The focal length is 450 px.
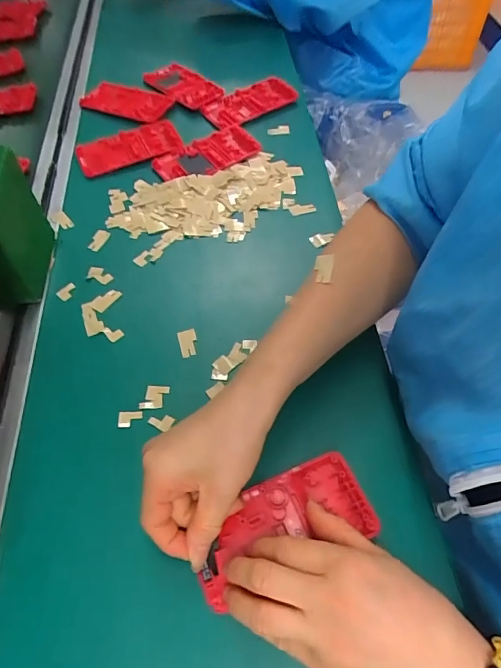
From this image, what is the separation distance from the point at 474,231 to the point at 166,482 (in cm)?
23.0

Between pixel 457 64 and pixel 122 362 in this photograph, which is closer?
pixel 122 362

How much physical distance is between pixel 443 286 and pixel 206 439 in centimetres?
17.3

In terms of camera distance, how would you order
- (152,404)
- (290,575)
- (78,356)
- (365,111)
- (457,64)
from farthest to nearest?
(457,64)
(365,111)
(78,356)
(152,404)
(290,575)

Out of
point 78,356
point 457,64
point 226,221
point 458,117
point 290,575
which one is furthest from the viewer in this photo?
point 457,64

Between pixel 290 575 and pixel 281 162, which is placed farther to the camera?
pixel 281 162

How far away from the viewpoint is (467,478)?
0.224 m

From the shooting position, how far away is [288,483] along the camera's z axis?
0.321m

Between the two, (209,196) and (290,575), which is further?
(209,196)

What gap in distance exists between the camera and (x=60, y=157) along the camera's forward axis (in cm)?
55.5

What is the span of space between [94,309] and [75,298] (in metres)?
0.027

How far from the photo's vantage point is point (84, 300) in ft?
1.408

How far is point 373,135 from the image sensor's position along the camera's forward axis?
0.821 meters

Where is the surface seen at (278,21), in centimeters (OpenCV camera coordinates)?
(4.7, -51.4, 74.0)

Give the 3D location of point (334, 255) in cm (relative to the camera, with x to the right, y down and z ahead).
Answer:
(6.3, -5.9, 33.7)

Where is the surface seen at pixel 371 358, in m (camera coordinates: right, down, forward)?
(0.101, 0.020, 0.375)

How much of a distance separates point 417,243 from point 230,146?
30.5cm

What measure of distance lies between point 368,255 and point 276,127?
0.316 m

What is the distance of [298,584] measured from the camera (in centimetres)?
24.6

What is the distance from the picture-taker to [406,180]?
1.067 feet

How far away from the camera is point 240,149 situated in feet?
1.766

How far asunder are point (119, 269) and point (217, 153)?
19.7 centimetres

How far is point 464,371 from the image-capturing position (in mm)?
261
